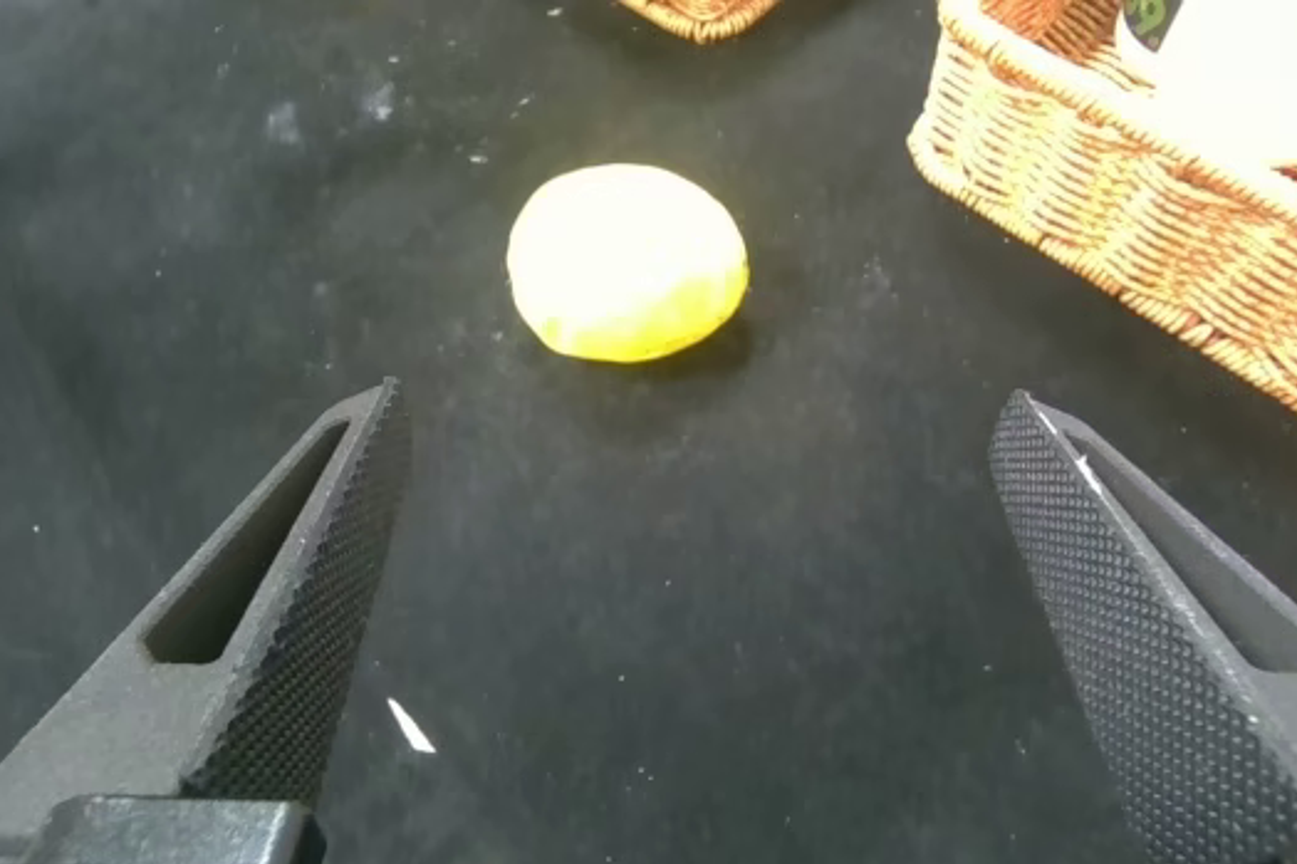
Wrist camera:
Operator: please estimate depth for the lemon @ column 627, row 261
I need it in millimeters. Return JSON.
Robot: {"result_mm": 252}
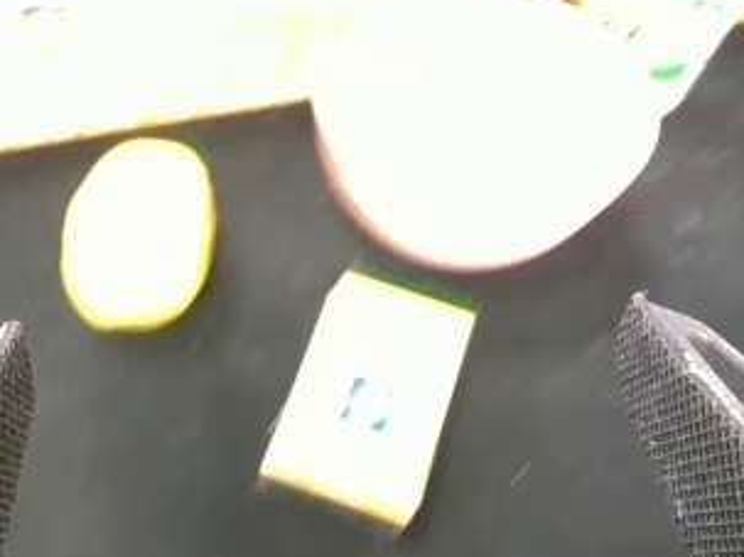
Operator: please estimate depth for the card box @ column 367, row 398
I need it in millimeters. Return JSON.
Robot: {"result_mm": 317}
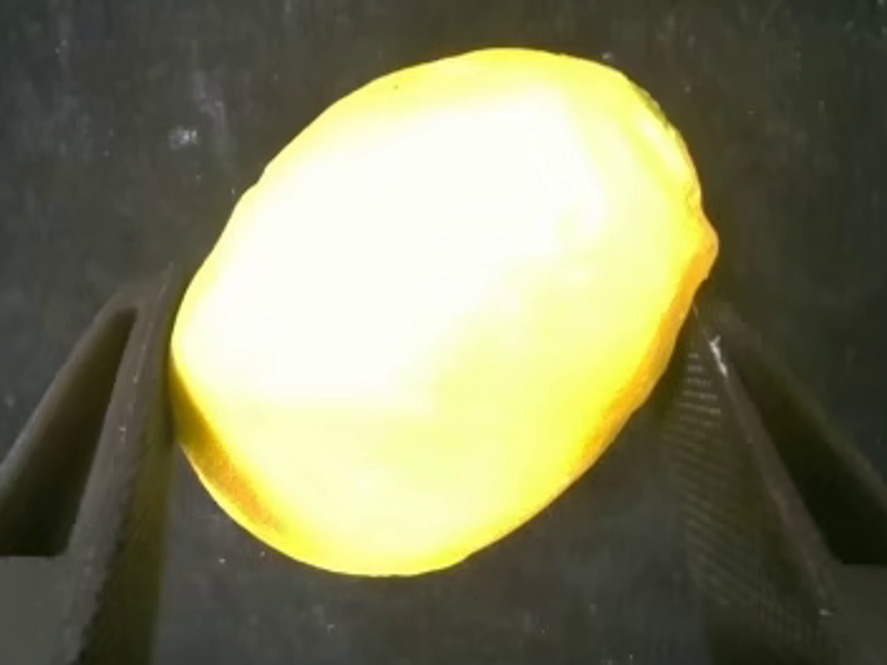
Operator: please estimate depth for the lemon @ column 439, row 303
I need it in millimeters. Return JSON.
Robot: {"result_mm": 93}
